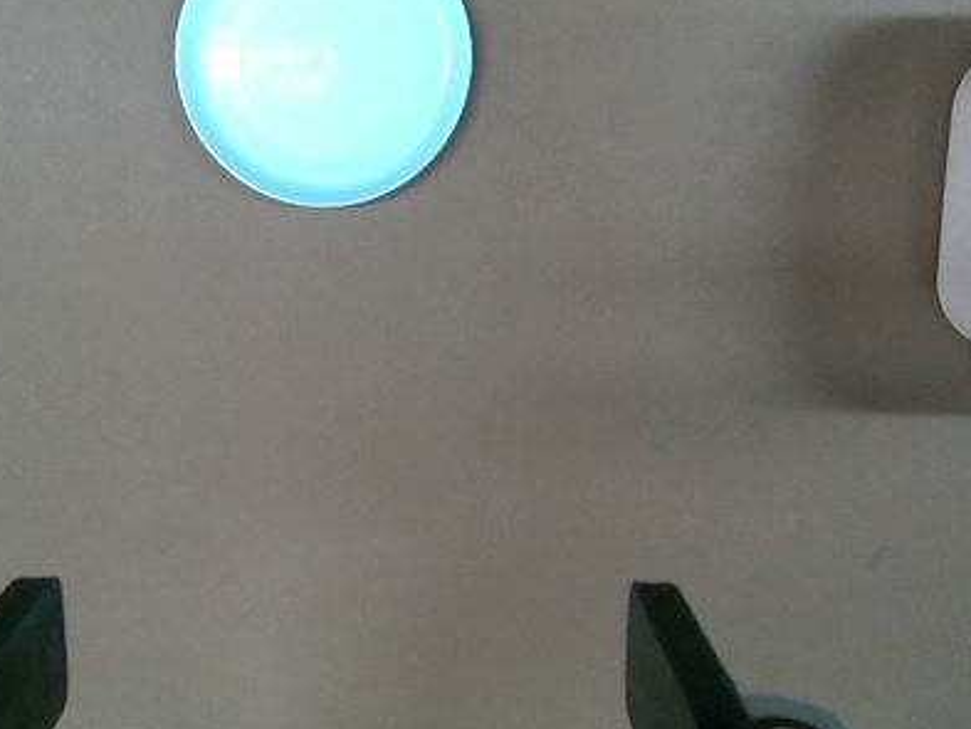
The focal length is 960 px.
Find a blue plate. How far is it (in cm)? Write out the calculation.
Location: (324, 25)
Edges: (176, 55), (470, 55)
Span in pixels = 470 − 176 = 294 px
Real span ≈ 18.3 cm
Depth = focal length × real span / span in pixels = 960 × 18.3 / 294 = 59.8 cm
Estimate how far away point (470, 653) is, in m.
0.67
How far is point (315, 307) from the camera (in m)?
0.64
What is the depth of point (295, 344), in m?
0.64
